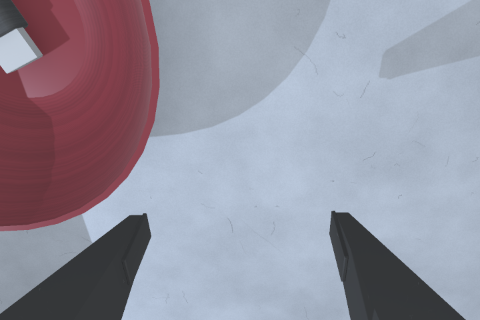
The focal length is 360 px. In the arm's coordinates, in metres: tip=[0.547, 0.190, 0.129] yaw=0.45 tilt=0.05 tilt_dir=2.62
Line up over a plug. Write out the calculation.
Plug: at (8, 36)
Spot straight below the gripper: (250, 145)
Offset right in the image ≈ -0.114 m
Offset up in the image ≈ 0.064 m
Image right, in the arm's axes = (cos(yaw), sin(yaw)) = (cos(0.45), sin(0.45)) = (0.900, 0.435)
Image up, in the arm's axes = (-sin(yaw), cos(yaw)) = (-0.435, 0.900)
Move = offset right × image right + offset up × image up = -0.114 × (0.900, 0.435) + 0.064 × (-0.435, 0.900) = (-0.130, 0.008) m
New position = tip + move = (0.547, 0.190) + (-0.130, 0.008) = (0.417, 0.198) m
Distance to move = √((-0.130)² + 0.008²) = 0.130 m
Lined up before moving (within 0.02 m)? 0.130 ≥ 0.02, so no
